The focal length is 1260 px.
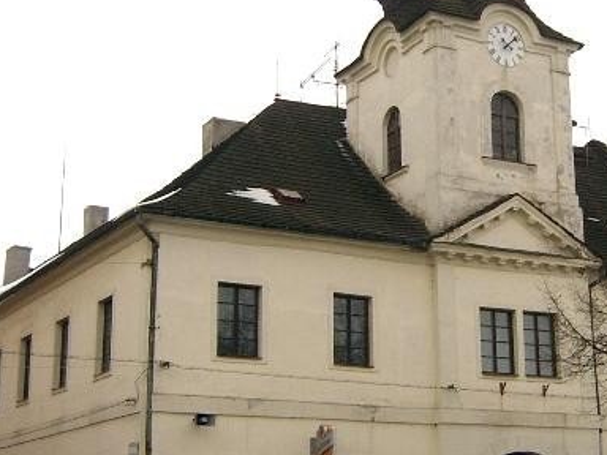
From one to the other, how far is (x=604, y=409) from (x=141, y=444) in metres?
11.0

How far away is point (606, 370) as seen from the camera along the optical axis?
2921 cm

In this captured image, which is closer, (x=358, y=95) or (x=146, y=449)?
(x=146, y=449)

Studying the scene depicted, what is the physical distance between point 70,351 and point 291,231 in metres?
6.74

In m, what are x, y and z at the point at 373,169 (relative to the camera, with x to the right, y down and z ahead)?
(1.74, -1.43, 31.06)

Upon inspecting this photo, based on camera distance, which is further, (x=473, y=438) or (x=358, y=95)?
(x=358, y=95)

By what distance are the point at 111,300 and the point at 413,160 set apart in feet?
25.1

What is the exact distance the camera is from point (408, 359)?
89.3 feet

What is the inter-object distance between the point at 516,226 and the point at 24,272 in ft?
80.9

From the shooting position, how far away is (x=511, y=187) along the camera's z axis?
2955 cm

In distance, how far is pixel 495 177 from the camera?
29372 mm

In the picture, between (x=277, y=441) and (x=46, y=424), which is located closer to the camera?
(x=277, y=441)

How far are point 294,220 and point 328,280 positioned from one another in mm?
1467

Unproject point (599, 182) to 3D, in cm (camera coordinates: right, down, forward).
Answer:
(820, -124, 3428)

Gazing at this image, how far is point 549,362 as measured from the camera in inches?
1131

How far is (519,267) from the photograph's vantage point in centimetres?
2876

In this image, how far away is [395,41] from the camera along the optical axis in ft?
100

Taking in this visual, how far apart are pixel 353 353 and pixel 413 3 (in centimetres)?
936

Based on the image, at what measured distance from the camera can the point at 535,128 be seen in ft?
99.5

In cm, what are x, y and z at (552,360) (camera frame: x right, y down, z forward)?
(574, 309, 2874)

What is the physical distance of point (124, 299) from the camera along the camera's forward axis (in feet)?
86.4
